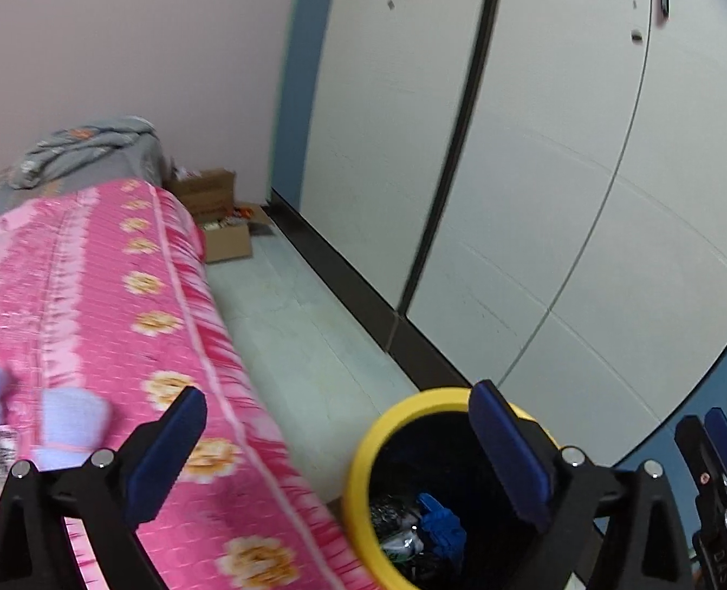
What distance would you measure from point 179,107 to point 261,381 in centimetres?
127.1

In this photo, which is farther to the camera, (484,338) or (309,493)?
(484,338)

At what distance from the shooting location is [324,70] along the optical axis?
1.07 metres

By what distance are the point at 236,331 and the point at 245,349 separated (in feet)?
0.30

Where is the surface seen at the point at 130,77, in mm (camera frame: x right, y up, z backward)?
(-993, 968, -949)

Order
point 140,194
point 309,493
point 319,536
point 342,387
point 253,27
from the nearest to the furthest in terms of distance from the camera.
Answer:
point 319,536, point 309,493, point 140,194, point 342,387, point 253,27

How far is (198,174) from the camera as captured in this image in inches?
47.63

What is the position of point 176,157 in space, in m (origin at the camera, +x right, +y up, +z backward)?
(-0.889, 0.668, -1.320)

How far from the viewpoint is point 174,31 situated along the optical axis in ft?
3.04

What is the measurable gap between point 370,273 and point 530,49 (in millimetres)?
852

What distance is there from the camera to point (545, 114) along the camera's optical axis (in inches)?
20.65

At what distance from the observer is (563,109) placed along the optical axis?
0.49 meters

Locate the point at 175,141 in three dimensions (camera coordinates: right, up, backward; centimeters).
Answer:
(-87.4, 73.5, -127.1)

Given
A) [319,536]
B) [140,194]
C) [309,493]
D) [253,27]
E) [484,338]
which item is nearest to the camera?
[319,536]

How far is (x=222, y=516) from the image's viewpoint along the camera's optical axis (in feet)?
0.58

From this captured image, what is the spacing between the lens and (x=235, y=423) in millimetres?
259

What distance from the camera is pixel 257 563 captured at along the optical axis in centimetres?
15.8

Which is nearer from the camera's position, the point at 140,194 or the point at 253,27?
the point at 140,194

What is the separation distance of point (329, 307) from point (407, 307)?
0.39 metres

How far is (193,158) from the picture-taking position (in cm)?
137.6

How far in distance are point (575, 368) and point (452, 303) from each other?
374 millimetres

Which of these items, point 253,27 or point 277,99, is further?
point 277,99

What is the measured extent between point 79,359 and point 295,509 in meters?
0.25
